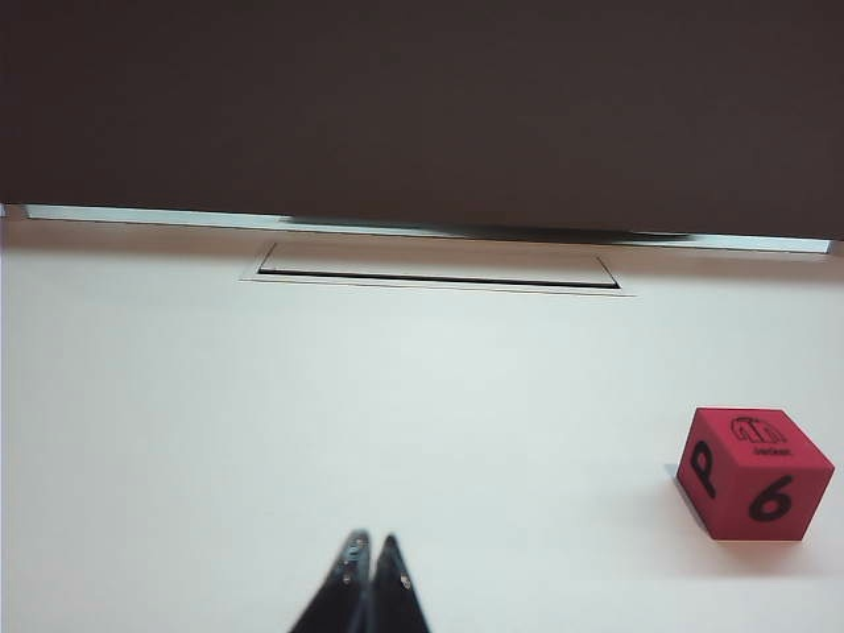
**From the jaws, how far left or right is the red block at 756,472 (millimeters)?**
170mm to the right

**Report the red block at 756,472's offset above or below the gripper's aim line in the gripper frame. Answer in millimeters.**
135mm down

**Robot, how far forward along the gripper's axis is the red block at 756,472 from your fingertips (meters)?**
0.164m

